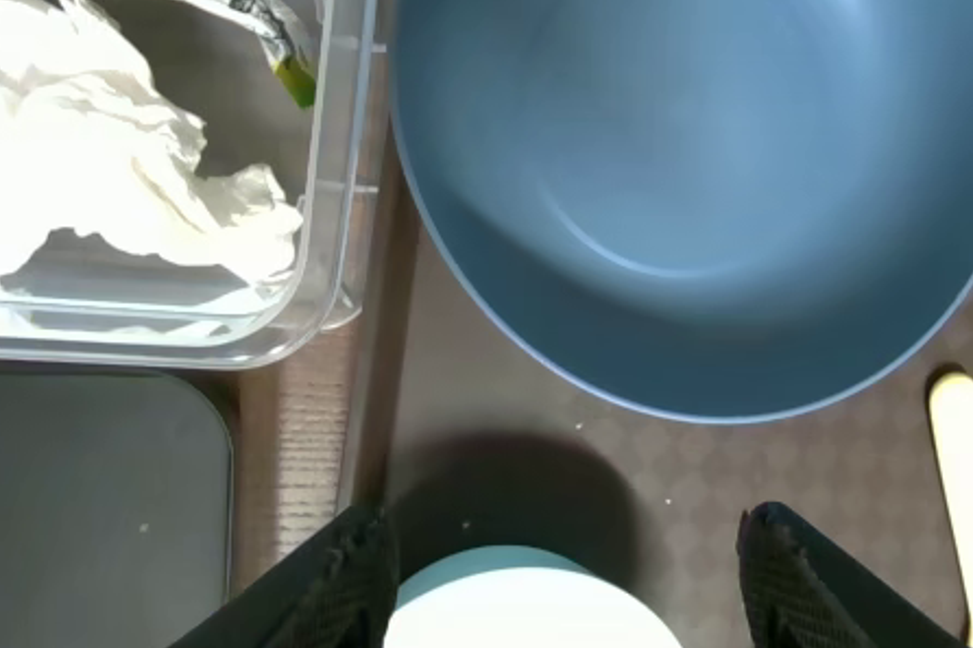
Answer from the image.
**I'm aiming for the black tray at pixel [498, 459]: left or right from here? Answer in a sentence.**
The black tray at pixel [498, 459] lies to the gripper's left.

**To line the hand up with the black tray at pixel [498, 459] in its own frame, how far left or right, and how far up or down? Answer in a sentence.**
To line the gripper up with the black tray at pixel [498, 459] in its own frame, it should move 22 mm to the left and 89 mm down.

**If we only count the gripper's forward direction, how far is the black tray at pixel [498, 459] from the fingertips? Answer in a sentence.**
The black tray at pixel [498, 459] lies ahead of the gripper tips, along the gripper axis, by 124 mm.

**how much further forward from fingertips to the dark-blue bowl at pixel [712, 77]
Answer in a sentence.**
The dark-blue bowl lies ahead of the gripper tips, along the gripper axis, by 191 mm.

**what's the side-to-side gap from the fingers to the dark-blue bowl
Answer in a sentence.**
The lateral shift required before the jaws line up with the dark-blue bowl is 53 mm to the right.

